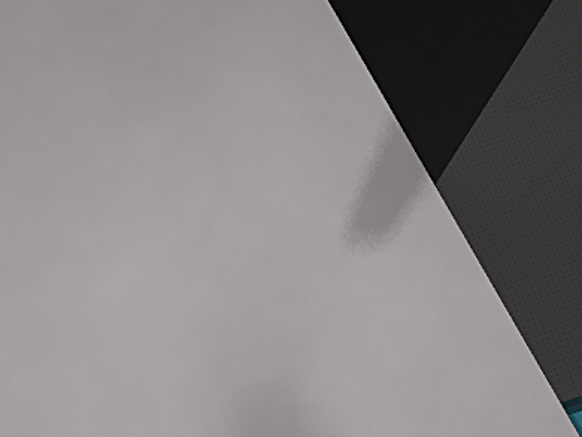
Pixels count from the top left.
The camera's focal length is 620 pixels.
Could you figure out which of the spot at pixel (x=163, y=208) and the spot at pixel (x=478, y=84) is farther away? the spot at pixel (x=478, y=84)
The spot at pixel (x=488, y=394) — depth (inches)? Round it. about 8 inches
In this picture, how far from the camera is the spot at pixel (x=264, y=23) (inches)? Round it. about 9 inches
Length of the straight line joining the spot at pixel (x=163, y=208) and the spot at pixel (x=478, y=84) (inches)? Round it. about 25 inches
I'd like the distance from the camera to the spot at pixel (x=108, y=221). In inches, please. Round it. about 8 inches
